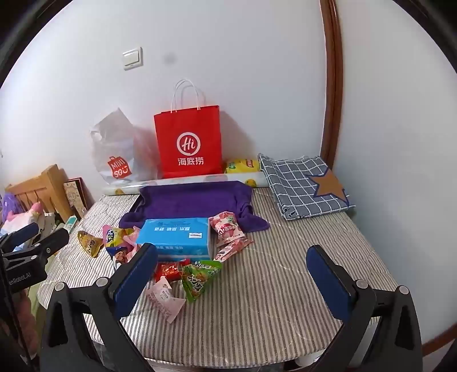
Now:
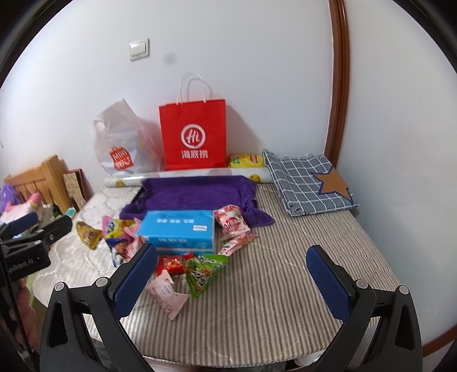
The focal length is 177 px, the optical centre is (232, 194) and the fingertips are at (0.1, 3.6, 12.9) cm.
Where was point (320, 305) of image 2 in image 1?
[313, 307]
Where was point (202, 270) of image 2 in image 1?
[197, 276]
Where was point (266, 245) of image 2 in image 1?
[261, 249]
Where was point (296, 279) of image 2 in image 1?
[290, 282]
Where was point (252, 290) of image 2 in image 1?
[247, 294]
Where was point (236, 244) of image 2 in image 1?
[231, 249]
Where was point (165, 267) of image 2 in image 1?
[163, 274]
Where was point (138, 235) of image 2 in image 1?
[137, 244]
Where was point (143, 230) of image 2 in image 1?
[142, 238]
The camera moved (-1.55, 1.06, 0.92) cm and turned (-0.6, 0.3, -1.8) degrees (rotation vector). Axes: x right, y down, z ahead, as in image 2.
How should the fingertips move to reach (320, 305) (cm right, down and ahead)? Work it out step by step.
Match in image 1: (313, 307)
Lens distortion: too large to triangulate
Estimated depth ≈ 23.4 cm
Right of the camera ≈ 15.2 cm
Down from the camera ≈ 19.1 cm
From the fingertips = (right, down, depth) − fingertips = (15.2, 19.1, 23.4) − (0.1, 3.6, 12.9) = (15.1, 15.5, 10.5) cm
Would closing now pinch that exact spot? no
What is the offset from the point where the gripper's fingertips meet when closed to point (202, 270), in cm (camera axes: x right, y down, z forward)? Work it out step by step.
Match in image 1: (197, 276)
Lens distortion: small
Corrected for the turn = (197, 276) rotated by (0.6, -0.3, 1.8) degrees = (194, 273)
Parallax in x = 194 − 202 = -8 px, too small to triangulate
Estimated depth ≈ 26.4 cm
Right of the camera ≈ -4.8 cm
Down from the camera ≈ 12.1 cm
From the fingertips = (right, down, depth) − fingertips = (-4.8, 12.1, 26.4) − (0.1, 3.6, 12.9) = (-4.9, 8.5, 13.5) cm
Would closing now pinch that exact spot? no
